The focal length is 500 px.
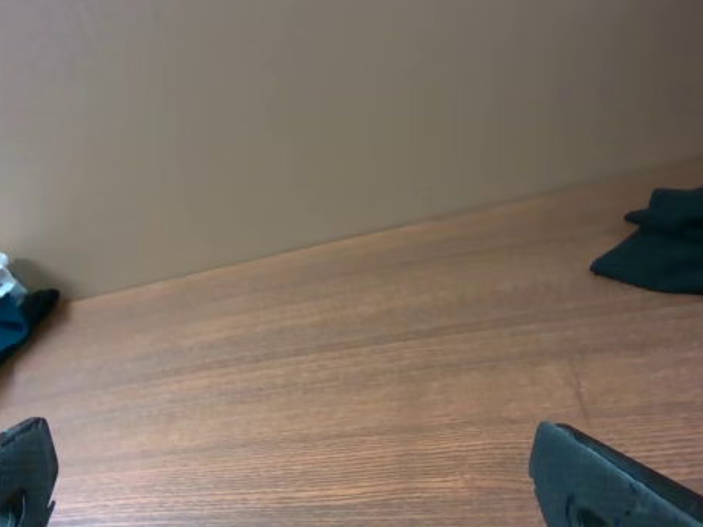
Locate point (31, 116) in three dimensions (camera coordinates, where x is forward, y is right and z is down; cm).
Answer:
(57.4, -39.6, -18.2)

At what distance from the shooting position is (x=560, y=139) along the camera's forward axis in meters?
0.56

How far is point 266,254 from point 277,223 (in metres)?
0.05

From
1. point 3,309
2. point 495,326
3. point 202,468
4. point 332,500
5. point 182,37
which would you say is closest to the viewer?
point 332,500

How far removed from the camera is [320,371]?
417 millimetres

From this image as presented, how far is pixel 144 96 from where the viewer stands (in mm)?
556

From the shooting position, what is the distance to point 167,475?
0.35 meters

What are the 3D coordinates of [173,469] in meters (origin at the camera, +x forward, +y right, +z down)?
(0.358, -0.133, 0.154)

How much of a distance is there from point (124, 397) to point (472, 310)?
33.3 centimetres

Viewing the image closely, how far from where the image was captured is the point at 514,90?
539 mm

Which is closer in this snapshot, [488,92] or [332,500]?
[332,500]

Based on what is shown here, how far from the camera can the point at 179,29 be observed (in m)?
0.52

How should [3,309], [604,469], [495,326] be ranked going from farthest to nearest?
1. [3,309]
2. [495,326]
3. [604,469]

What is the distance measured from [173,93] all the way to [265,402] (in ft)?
1.21

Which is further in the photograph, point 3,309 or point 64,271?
point 64,271

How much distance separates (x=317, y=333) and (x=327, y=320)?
22mm

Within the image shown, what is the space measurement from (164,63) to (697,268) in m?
0.54

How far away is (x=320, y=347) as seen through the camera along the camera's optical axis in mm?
448

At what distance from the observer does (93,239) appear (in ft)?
2.16

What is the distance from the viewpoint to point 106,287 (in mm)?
702

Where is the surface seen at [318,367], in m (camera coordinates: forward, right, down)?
(0.421, -0.029, 0.088)

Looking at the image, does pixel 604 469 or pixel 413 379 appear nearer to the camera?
pixel 604 469

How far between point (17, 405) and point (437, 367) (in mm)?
441
